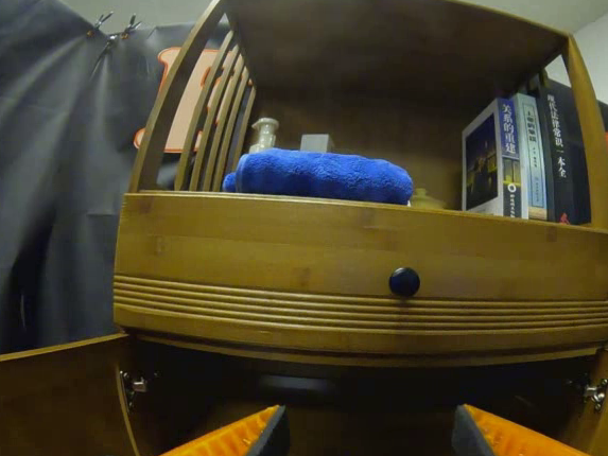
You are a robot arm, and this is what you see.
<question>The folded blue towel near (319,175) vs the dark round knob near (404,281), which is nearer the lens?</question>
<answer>the dark round knob</answer>
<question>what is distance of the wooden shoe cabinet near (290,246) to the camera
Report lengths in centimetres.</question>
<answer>28.0 cm</answer>
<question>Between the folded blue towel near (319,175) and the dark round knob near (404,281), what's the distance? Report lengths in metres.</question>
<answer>0.136 m</answer>
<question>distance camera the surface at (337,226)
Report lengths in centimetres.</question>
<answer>28.1 cm</answer>
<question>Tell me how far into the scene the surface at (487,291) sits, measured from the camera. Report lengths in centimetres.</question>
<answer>25.6 cm</answer>
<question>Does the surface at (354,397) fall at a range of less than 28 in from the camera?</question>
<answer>yes</answer>
